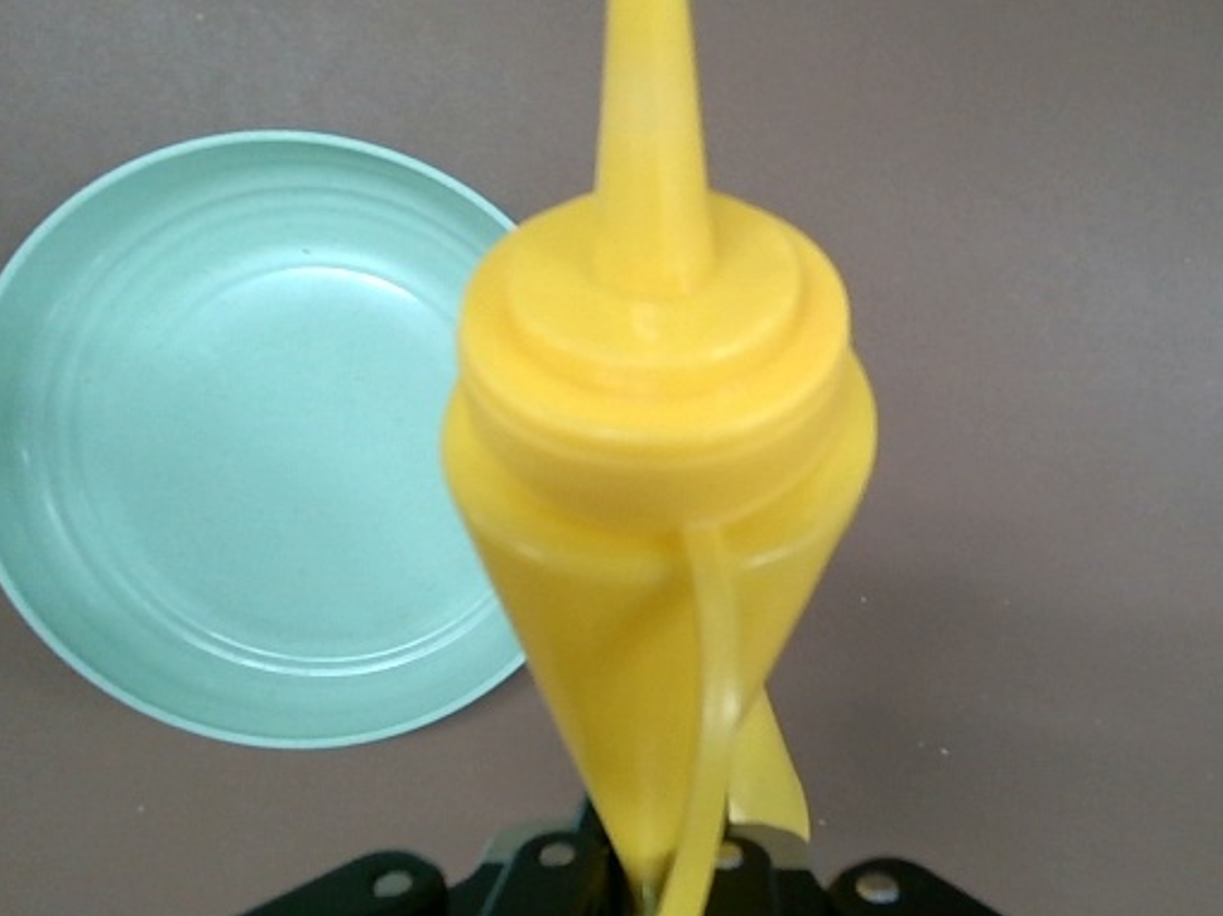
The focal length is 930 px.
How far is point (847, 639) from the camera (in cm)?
35.7
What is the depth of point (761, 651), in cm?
11.0
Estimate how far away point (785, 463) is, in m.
0.10
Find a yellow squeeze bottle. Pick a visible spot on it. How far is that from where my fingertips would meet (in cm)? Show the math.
Where the fingertips would meet: pixel (669, 787), depth ~ 16.4 cm
Yellow squeeze bottle: pixel (658, 440), depth ~ 9.3 cm
Ahead = object depth - fingertip depth = 9.3 - 16.4 = -7.1 cm
Right of the fingertips ~ 0.4 cm
Down from the fingertips ~ -6.1 cm
Straight-line distance = sqrt(ahead**2 + right**2 + down**2) = sqrt((-7.1)**2 + 0.4**2 + (-6.1)**2) = 9.4 cm
